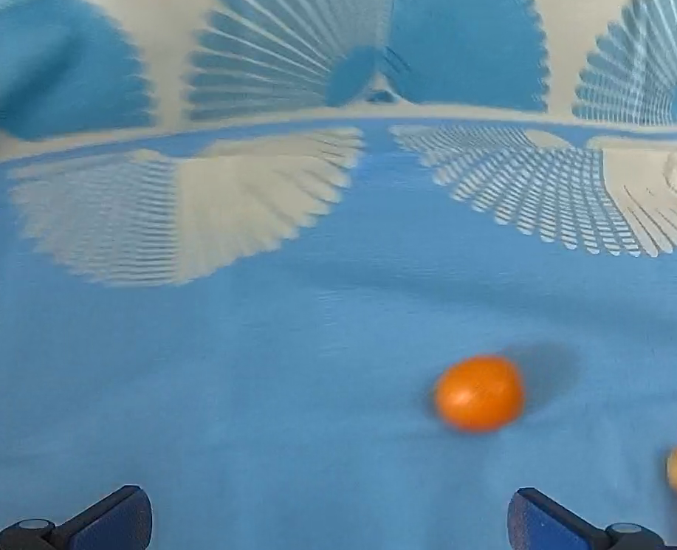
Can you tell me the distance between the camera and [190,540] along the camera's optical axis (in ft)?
0.693

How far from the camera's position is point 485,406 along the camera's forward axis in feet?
0.744

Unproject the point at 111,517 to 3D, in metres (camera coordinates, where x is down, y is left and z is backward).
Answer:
(0.050, 0.049, -0.102)

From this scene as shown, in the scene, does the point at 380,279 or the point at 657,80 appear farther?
the point at 657,80

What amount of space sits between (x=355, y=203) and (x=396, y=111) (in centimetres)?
9.7

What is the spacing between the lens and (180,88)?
0.363m

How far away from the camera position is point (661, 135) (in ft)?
1.238

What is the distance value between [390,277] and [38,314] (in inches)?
8.21

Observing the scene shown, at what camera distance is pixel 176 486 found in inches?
8.97

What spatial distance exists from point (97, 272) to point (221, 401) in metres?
0.124

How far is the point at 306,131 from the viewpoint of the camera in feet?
1.252

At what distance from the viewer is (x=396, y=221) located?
32.9 centimetres

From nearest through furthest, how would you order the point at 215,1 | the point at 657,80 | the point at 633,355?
the point at 633,355 < the point at 215,1 < the point at 657,80

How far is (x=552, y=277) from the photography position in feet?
0.974

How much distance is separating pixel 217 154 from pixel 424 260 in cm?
16.2

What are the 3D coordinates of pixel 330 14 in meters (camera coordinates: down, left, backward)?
(-0.179, 0.005, -0.346)

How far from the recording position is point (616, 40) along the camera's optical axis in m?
0.361

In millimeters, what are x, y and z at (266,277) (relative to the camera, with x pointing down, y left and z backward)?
(1, 40, -305)

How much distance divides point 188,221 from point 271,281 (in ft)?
0.244

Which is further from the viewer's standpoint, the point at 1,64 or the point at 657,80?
the point at 657,80

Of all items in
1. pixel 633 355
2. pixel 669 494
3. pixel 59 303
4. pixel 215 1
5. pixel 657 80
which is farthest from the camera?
pixel 657 80

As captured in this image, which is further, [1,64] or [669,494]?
[1,64]

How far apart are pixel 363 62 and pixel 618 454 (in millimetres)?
298
